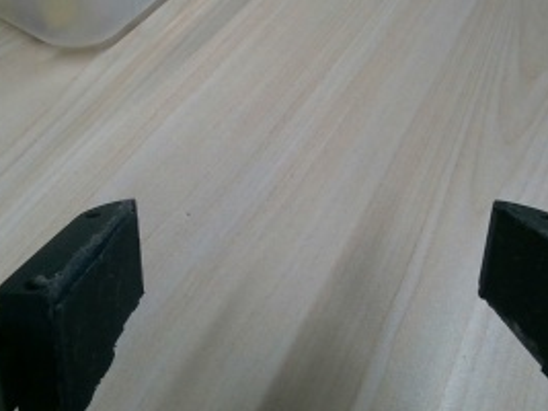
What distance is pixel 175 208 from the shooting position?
0.509 feet

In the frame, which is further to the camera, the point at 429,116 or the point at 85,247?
the point at 429,116

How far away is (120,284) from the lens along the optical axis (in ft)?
0.27

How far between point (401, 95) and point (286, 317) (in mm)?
108

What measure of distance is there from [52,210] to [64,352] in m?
0.10

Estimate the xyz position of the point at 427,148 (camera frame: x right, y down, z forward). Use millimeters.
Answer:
(61, -23, 177)

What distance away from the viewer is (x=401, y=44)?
0.20 m

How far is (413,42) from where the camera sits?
0.21 metres

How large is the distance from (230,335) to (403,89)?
12.6cm

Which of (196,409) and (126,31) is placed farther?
(126,31)

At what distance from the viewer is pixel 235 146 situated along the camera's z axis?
0.555 feet

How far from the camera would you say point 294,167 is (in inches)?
6.59

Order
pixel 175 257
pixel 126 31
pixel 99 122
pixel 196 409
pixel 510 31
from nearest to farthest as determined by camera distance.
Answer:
pixel 196 409 → pixel 175 257 → pixel 99 122 → pixel 126 31 → pixel 510 31

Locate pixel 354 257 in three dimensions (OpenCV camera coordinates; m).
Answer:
(0.027, 0.018, 0.152)

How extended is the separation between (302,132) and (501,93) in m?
0.09

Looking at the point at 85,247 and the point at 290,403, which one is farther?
the point at 290,403

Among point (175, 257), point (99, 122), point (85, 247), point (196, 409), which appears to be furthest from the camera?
point (99, 122)

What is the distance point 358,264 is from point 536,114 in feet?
0.37

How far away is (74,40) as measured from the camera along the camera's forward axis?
17.5 centimetres

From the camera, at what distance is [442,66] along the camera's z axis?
0.658 ft

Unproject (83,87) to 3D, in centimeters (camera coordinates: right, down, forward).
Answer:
(-7.6, -4.7, 17.6)

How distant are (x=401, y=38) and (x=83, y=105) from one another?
144 millimetres

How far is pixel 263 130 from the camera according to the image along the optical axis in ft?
0.57
